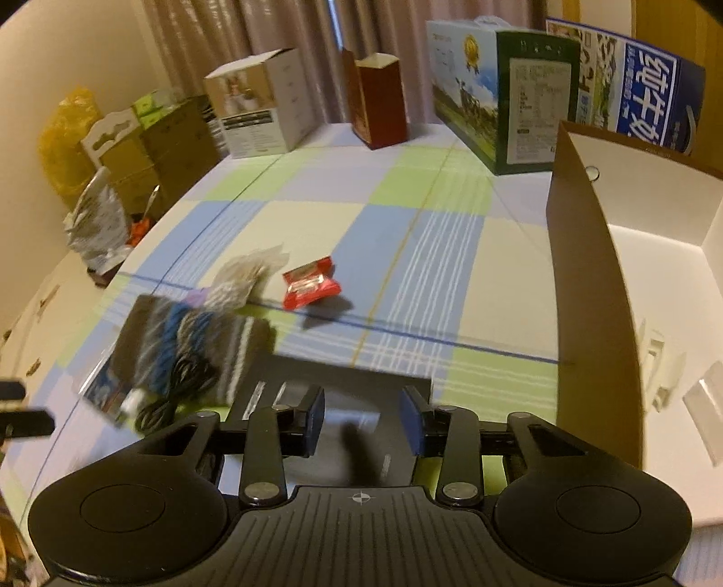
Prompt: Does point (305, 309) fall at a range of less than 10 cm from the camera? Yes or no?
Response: No.

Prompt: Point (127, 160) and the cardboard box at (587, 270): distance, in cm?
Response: Around 129.8 cm.

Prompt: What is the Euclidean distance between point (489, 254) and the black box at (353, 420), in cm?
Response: Around 22.1 cm.

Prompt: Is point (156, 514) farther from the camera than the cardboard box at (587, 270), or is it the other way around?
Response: The cardboard box at (587, 270).

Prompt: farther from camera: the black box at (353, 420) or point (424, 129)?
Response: Point (424, 129).

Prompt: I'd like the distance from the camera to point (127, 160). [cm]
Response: Around 89.2 cm.

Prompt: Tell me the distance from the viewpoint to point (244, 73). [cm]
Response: Around 43.3 cm.

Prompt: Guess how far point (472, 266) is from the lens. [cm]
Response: Around 31.3 cm.

